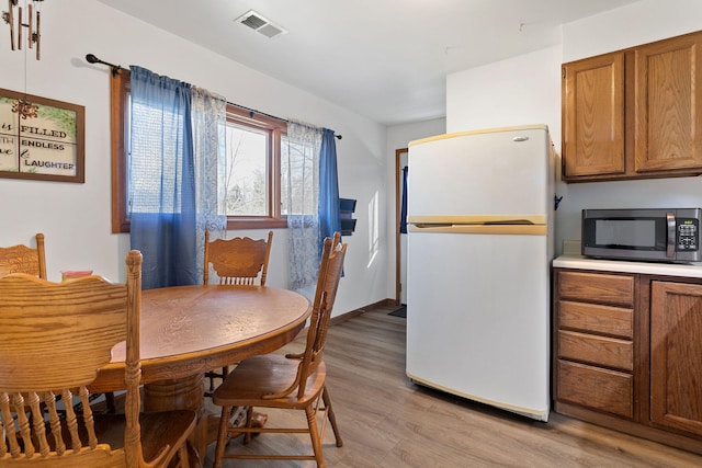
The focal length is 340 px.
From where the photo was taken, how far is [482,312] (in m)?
2.06

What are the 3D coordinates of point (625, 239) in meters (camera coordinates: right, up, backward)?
(1.59, -0.03, -1.99)

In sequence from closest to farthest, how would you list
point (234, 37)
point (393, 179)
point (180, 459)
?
1. point (180, 459)
2. point (234, 37)
3. point (393, 179)

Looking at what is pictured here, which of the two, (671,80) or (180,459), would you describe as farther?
(671,80)

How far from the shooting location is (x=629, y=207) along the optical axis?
2293 millimetres

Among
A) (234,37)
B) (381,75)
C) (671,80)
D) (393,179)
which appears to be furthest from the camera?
(393,179)

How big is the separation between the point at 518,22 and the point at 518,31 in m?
0.12

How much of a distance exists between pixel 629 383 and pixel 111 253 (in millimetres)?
3053

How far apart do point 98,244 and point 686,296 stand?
10.5 feet

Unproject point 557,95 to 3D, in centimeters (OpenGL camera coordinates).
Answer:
(155, 103, -257)

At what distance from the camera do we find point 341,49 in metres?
2.66

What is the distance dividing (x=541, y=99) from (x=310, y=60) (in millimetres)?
1846

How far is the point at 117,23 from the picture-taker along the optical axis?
213 centimetres

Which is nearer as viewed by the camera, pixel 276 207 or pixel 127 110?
pixel 127 110

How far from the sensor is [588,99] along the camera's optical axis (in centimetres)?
214

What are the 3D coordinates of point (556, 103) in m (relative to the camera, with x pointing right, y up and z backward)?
(1.54, 0.97, -2.56)

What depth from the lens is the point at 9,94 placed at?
68.3 inches

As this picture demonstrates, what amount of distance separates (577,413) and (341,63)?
2.98 meters

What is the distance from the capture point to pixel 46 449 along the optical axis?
0.82 metres

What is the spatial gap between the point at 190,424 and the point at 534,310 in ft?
5.79

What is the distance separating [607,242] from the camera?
6.73ft

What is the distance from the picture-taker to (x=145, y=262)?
84.5 inches
